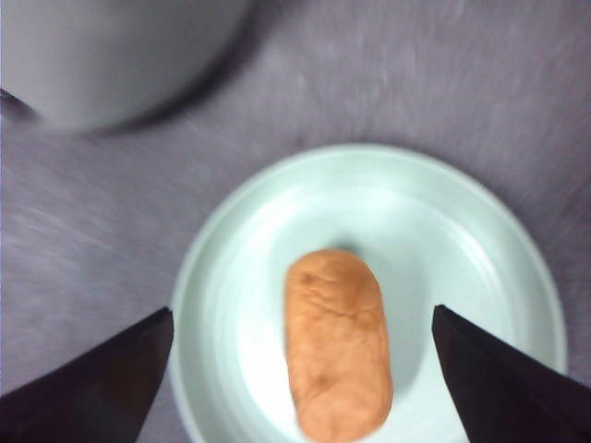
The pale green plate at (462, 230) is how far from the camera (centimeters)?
22.8cm
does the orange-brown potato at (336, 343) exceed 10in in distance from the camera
nope
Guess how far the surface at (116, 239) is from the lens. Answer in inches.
11.0in
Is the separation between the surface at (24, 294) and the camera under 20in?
yep
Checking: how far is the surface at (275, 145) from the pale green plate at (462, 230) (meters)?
0.125m
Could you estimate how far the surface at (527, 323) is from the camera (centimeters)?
21.2cm
